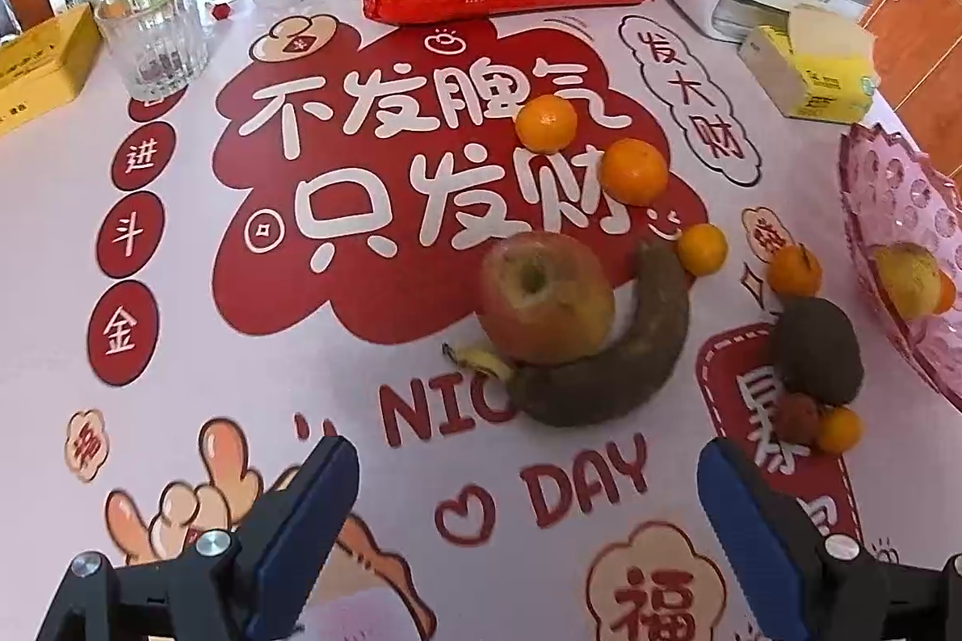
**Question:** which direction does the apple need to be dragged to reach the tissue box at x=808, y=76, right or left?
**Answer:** right

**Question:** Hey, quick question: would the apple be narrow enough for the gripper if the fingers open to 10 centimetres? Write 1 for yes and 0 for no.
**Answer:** 1

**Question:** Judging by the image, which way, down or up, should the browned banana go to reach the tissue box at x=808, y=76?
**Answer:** up

